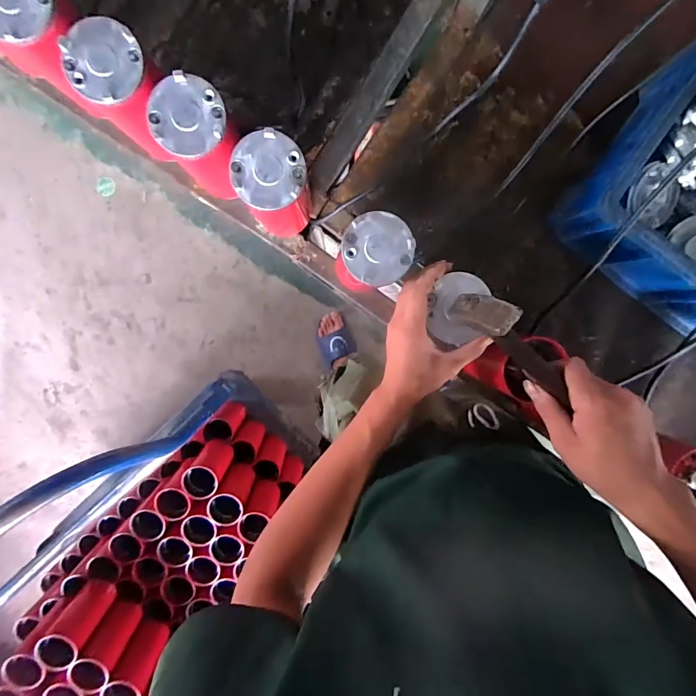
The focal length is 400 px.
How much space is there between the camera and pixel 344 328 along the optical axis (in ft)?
4.506

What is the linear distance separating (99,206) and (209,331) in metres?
0.545

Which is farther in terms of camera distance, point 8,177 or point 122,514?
point 8,177

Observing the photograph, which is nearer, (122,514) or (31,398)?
(122,514)

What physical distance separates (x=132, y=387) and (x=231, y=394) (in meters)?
0.553

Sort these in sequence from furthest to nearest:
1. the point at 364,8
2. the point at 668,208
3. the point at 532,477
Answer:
the point at 364,8, the point at 668,208, the point at 532,477

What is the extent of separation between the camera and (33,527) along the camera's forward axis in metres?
1.447

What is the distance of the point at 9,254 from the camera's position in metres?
1.313

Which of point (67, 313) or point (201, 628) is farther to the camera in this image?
point (67, 313)

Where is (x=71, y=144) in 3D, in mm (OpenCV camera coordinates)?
(-913, -673, 1309)

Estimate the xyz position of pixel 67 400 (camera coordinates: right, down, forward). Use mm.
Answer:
(-1002, 188, 1419)

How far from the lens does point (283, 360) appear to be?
1.439m

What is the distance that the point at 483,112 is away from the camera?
1.836ft

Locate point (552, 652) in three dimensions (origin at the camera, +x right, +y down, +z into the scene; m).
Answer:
(0.128, 0.191, 0.248)

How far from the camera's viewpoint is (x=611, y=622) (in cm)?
26.3

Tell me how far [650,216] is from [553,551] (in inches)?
16.04

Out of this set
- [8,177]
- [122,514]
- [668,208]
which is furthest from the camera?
[8,177]

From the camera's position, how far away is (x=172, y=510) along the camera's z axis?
0.894 meters

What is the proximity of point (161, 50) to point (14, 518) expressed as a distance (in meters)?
0.642

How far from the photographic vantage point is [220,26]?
0.535 m

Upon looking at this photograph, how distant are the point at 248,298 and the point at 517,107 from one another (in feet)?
3.403

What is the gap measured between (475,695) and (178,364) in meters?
1.415

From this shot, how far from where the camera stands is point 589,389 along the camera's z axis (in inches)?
13.47
